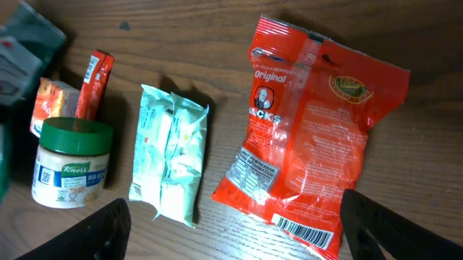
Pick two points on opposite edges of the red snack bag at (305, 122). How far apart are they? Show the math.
Real span ≈ 14.3 cm
Edge pixels: (265, 221), (338, 44)
Apparent span = √((338 − 265)² + (221 − 44)²) = 191 px
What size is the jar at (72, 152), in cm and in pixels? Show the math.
Real span ≈ 9.4 cm
Edge pixels: (64, 207), (78, 118)
Apparent span = √((78 − 64)² + (207 − 118)²) = 90 px
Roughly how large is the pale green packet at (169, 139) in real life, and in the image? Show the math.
Real span ≈ 11.7 cm
Edge pixels: (161, 214), (175, 95)
Apparent span = √((175 − 161)² + (214 − 95)²) = 120 px
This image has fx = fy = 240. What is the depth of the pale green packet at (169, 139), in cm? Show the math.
Depth = focal length × real span / apparent span = 240 × 11.7 / 120 = 23.4 cm
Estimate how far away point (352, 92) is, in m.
0.153
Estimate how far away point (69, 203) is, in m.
0.235
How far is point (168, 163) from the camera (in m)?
0.221
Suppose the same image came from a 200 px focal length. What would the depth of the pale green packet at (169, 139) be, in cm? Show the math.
Depth = focal length × real span / apparent span = 200 × 11.7 / 120 = 19.5 cm
